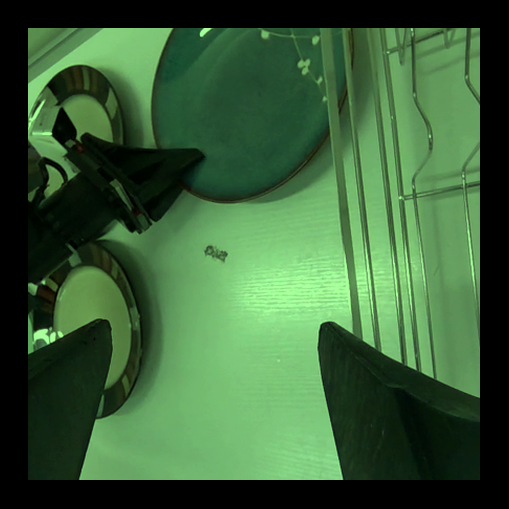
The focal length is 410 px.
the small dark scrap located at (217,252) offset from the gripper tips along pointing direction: 20.6 cm
